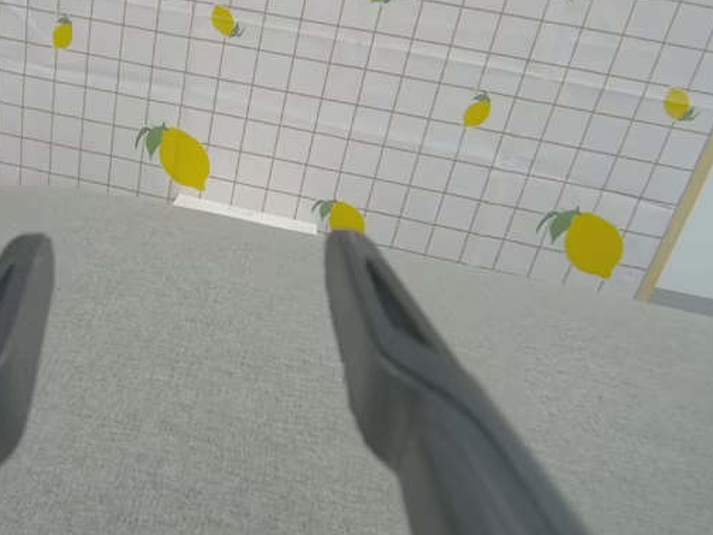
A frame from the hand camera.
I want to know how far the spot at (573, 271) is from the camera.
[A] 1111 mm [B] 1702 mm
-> [A]
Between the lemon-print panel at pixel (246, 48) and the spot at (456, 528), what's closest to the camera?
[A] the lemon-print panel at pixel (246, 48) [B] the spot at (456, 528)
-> [B]
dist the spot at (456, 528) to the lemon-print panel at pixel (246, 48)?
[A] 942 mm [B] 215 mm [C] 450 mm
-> [A]
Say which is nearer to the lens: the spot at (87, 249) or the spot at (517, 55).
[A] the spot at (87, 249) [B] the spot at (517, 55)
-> [A]
